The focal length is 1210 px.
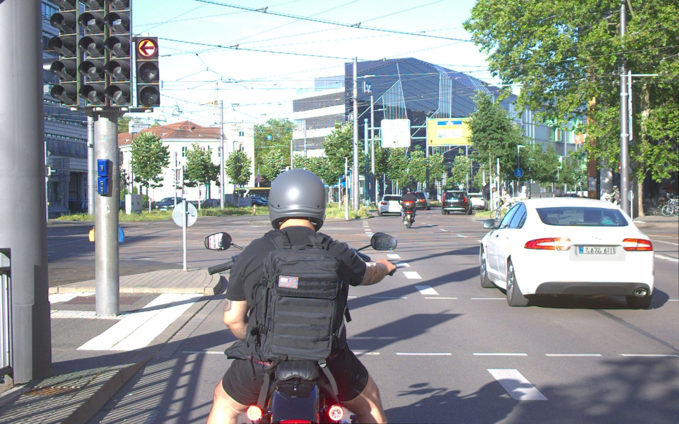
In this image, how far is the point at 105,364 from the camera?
10008mm

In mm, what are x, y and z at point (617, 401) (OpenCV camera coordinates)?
(2074, 1423, 8949)

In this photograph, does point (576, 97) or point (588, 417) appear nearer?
point (588, 417)

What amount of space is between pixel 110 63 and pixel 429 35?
1839 centimetres

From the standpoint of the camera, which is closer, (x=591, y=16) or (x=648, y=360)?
(x=648, y=360)

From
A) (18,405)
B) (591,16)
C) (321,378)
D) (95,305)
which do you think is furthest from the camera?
(591,16)

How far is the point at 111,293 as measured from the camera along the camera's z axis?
1709cm

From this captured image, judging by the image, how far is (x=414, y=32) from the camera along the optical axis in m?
33.6

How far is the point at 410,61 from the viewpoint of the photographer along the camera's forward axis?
1441 inches

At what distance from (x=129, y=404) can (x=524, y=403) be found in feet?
9.32

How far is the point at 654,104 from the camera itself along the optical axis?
216 feet

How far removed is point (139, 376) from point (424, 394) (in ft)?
7.63

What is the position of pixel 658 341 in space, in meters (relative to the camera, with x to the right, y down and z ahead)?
(3.33, 1.38, 12.55)

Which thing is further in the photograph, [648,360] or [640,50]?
[640,50]

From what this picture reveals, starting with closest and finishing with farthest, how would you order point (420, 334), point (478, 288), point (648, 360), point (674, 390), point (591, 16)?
point (674, 390) < point (648, 360) < point (420, 334) < point (478, 288) < point (591, 16)

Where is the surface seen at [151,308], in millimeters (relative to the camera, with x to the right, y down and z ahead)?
(-2329, 1261, 15231)

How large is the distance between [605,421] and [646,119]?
5787cm

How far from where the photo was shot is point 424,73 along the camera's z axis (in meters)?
43.1

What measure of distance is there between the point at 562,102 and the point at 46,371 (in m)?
62.8

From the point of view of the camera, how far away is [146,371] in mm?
9996

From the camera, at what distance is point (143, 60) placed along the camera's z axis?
541 inches

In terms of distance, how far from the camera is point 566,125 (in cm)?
7061

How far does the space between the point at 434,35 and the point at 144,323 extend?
19.4 meters
